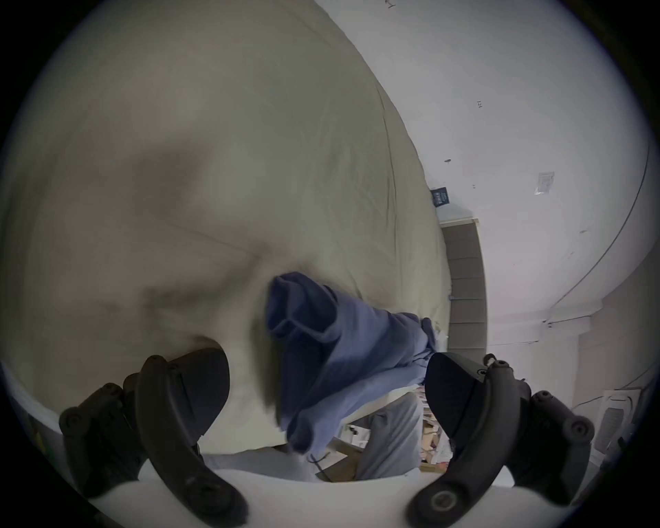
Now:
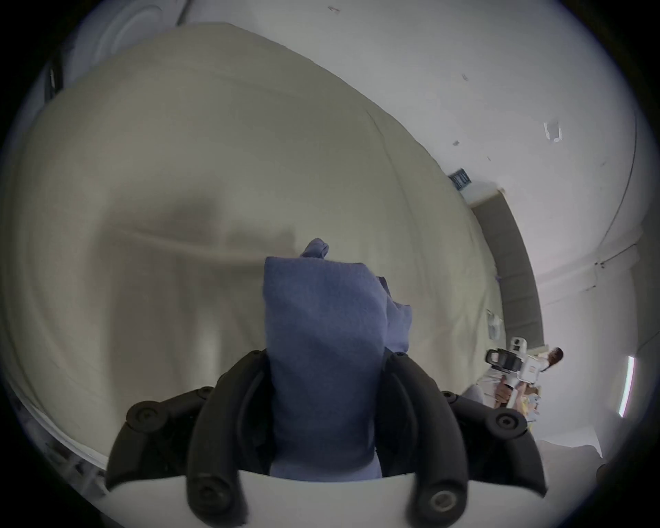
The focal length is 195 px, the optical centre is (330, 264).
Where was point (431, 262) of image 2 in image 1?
[400, 223]
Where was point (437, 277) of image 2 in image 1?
[402, 242]
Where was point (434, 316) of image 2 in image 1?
[393, 277]
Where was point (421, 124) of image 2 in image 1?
[421, 129]
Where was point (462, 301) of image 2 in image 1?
[419, 291]
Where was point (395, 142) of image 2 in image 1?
[392, 119]
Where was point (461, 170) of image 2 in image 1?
[443, 189]
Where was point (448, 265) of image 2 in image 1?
[414, 244]
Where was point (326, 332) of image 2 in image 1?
moved
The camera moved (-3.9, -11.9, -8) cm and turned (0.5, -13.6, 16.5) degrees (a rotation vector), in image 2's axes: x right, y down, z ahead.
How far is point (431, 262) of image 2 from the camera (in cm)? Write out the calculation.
In image 1: (400, 223)
Lens distortion: too large to triangulate
Estimated depth ≈ 39.8 cm
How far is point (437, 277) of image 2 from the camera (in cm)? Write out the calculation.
In image 1: (402, 242)
Lens distortion: too large to triangulate
Estimated depth ≈ 39.7 cm
